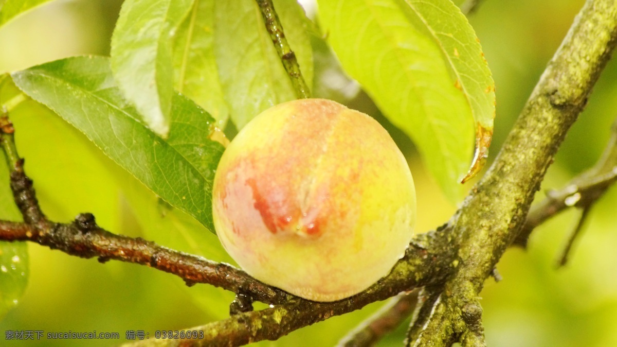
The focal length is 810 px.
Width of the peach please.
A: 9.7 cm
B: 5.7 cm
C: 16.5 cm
B
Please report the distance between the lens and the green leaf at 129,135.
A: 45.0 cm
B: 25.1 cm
B
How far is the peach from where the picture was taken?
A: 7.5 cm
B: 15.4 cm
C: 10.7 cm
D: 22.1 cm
D
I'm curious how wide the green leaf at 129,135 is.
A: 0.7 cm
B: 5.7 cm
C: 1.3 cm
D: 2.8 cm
D
